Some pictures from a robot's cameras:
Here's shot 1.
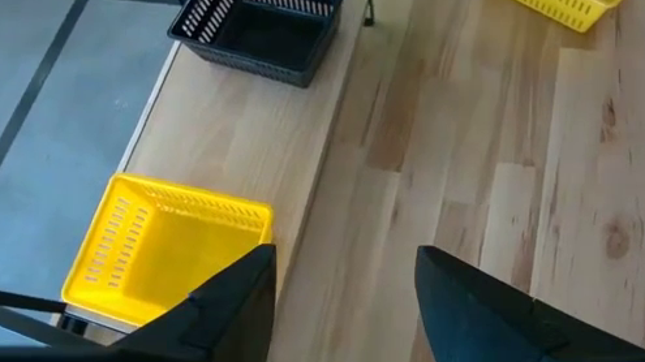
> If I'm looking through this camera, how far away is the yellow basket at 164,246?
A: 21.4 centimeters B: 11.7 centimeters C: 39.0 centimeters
C
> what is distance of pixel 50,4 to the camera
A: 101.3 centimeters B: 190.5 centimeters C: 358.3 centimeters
B
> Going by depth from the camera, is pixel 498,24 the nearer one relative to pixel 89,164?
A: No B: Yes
B
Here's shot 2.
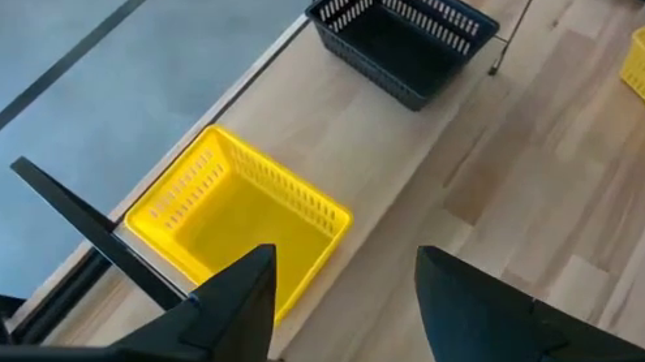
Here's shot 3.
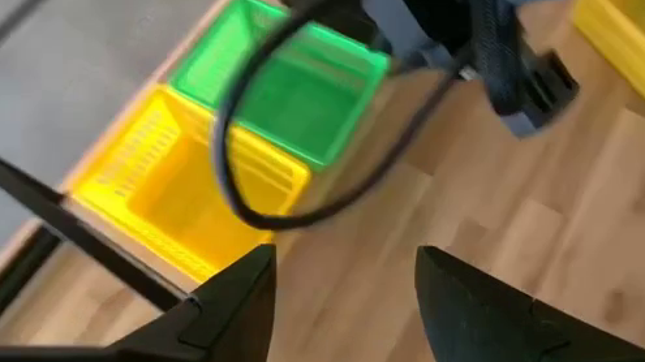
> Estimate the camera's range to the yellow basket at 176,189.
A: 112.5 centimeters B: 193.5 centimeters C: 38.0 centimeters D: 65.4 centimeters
C
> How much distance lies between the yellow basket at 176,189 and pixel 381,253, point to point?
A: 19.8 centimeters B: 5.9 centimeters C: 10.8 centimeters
A
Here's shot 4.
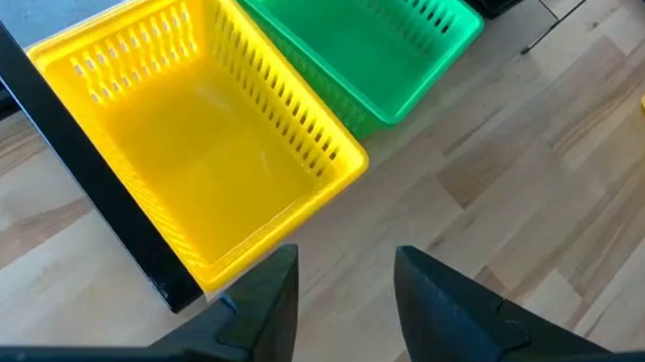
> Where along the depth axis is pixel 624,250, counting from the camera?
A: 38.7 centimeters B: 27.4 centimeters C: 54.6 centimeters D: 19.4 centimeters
A
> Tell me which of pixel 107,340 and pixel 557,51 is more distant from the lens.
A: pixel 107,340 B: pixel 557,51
B
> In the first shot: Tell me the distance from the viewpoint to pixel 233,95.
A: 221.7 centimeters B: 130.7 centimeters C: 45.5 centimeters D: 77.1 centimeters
C
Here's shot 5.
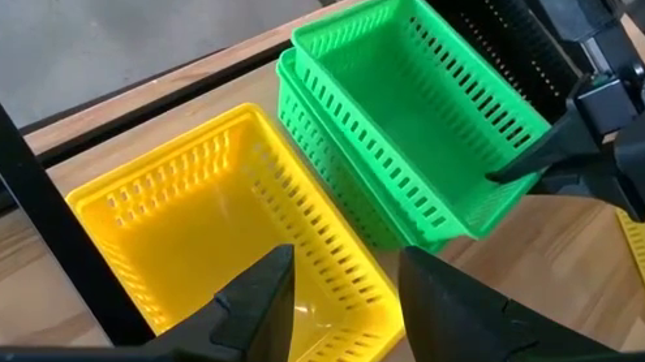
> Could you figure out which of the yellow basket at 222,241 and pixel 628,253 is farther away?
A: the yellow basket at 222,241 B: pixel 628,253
B
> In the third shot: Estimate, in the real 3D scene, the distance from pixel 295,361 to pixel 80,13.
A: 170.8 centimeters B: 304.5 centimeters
A
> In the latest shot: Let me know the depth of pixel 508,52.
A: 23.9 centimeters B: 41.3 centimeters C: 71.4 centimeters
B
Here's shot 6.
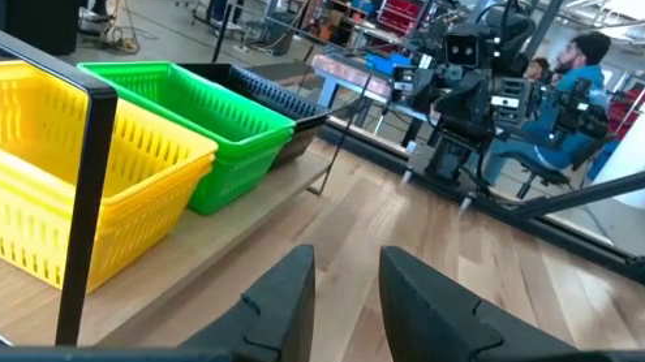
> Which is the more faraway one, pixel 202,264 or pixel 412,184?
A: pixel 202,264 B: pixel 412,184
B
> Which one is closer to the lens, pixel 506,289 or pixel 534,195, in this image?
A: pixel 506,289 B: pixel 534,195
A
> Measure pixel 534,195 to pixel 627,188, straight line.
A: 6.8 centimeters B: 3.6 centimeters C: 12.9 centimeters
C
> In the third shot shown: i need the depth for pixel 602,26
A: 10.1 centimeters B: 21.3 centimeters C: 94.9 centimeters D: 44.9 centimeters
D
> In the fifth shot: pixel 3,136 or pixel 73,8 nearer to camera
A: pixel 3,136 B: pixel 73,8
A
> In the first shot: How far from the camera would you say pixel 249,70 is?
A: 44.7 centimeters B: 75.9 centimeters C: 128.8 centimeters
A
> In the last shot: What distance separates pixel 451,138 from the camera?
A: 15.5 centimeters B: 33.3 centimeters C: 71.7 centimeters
C
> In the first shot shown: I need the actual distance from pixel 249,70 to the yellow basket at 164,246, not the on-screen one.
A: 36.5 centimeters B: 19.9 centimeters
B
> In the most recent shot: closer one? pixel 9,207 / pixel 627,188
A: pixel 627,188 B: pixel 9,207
B
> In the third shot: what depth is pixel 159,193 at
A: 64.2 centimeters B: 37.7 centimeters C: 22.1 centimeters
B
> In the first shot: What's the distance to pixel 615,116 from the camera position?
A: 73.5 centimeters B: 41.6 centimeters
B
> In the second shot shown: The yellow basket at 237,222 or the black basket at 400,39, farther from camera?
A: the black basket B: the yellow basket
A
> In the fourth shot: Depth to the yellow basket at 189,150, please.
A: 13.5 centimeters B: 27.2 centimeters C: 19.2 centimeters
B
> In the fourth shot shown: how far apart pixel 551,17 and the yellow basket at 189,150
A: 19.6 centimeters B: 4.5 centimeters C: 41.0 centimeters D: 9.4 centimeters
C
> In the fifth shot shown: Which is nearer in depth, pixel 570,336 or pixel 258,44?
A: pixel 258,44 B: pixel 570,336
B
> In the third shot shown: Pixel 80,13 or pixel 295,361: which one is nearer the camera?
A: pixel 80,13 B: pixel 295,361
B
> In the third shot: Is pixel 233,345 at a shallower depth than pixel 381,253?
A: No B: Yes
B
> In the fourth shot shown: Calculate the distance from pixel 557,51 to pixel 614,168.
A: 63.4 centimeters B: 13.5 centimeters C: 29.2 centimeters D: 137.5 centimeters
B
